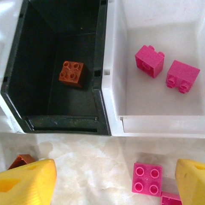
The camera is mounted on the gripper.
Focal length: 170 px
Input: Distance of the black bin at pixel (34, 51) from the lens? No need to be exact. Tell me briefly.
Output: In camera coordinates, the black bin at pixel (34, 51) has a depth of 24 cm.
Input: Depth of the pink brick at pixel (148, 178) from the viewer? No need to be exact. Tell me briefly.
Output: The camera is separated from the pink brick at pixel (148, 178) by 18 cm.
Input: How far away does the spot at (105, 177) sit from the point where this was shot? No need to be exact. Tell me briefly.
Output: Along the camera's viewing axis, the spot at (105, 177) is 21 cm out.
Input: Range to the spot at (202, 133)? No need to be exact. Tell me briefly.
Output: The spot at (202, 133) sits 16 cm from the camera.
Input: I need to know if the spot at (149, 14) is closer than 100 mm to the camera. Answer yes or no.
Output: No
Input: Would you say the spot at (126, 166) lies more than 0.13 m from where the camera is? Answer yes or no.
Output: Yes
